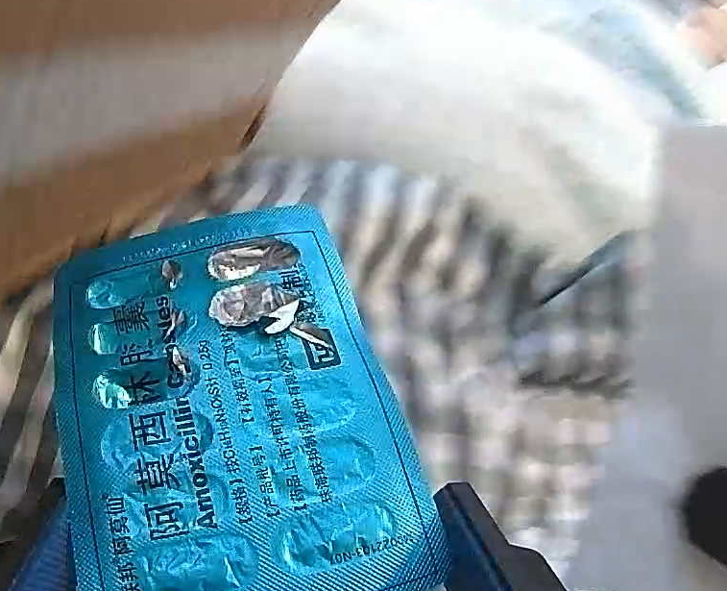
[INFO] camera-nearest of pixel (109, 93) and pixel (514, 509): pixel (109, 93)
[INFO] blue amoxicillin blister pack (x, y): (235, 420)
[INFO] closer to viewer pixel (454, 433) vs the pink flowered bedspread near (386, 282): not visible
[INFO] farther item, pixel (176, 431) vs pixel (543, 85): pixel (543, 85)
